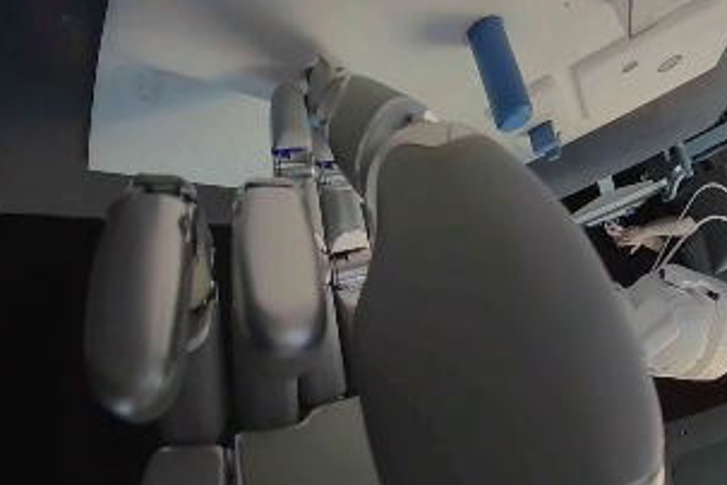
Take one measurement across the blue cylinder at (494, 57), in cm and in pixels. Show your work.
Actual span ≈ 4.2 cm
Edges: (481, 19), (518, 128)
Span in pixels = √((518 − 481)² + (128 − 19)²) = 115 px
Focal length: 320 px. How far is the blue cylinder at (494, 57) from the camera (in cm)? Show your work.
Depth = focal length × actual span ÷ span in pixels = 320 × 4.2 ÷ 115 = 11.7 cm
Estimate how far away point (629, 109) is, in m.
0.276
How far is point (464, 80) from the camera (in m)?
0.180
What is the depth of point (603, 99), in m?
0.238
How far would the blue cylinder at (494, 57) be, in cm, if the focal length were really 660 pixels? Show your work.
Depth = focal length × actual span ÷ span in pixels = 660 × 4.2 ÷ 115 = 24.1 cm
